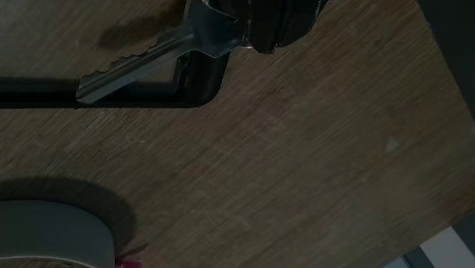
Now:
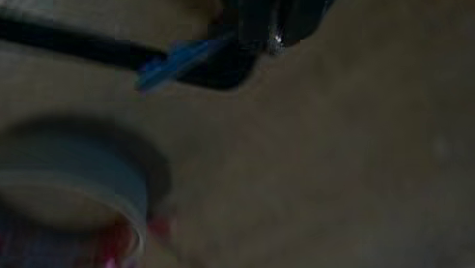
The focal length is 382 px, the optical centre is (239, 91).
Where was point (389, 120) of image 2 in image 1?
[344, 129]
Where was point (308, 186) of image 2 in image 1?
[273, 199]
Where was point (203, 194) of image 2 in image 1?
[170, 227]
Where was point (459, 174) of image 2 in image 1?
[409, 163]
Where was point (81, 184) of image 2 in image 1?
[40, 256]
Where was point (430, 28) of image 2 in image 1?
[376, 43]
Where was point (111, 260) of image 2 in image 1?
out of view
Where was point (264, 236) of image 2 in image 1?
[235, 251]
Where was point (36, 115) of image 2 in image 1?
out of view
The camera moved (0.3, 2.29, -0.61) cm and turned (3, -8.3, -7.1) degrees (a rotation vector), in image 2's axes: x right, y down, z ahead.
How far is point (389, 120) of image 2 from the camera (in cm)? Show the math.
In image 1: (344, 129)
Lens distortion: small
Corrected for the turn = (344, 129) rotated by (-3, 8.3, 7.1) degrees = (400, 169)
Disparity in y = 169 - 120 = 49 px
Pixels from centre = 169 - 91 = 78 px
Depth = (focal length · move down - pixels from centre · move ahead) / disparity = (382 · 2.29 - 78 · (-0.61)) / 49 = (874.78 - (-47.58)) / 49 = 922.36 / 49 = 18.8 cm
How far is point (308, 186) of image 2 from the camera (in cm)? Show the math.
In image 1: (273, 199)
Lens distortion: small
Corrected for the turn = (273, 199) rotated by (-3, 8.3, 7.1) degrees = (315, 231)
Disparity in y = 231 - 186 = 45 px
Pixels from centre = 231 - 91 = 140 px
Depth = (focal length · move down - pixels from centre · move ahead) / disparity = (382 · 2.29 - 140 · (-0.61)) / 45 = (874.78 - (-85.4)) / 45 = 960.18 / 45 = 21.3 cm
